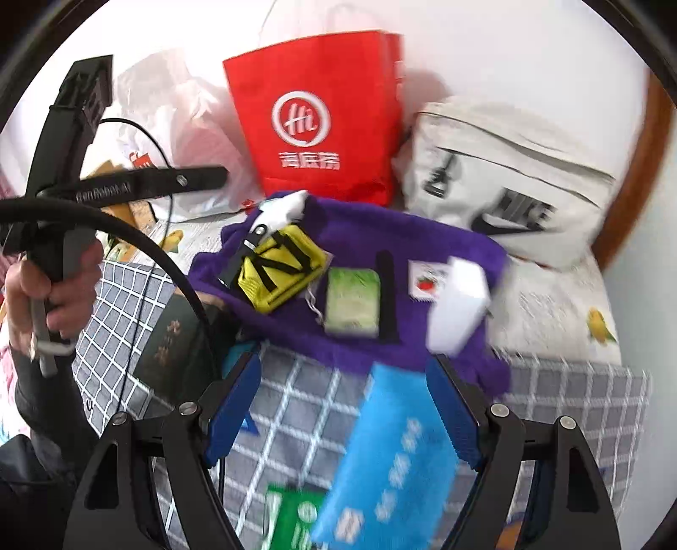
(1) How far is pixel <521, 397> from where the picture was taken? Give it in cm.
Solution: 20.8 centimeters.
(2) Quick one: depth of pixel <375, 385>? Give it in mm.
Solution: 191 millimeters.
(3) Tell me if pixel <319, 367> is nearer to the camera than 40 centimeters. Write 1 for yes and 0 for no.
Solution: 1
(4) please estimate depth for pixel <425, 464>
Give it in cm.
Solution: 14.7 centimeters.
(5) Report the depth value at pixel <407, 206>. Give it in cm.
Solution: 37.8 centimeters.
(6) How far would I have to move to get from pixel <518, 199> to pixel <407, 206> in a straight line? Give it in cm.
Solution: 17.0 centimeters.
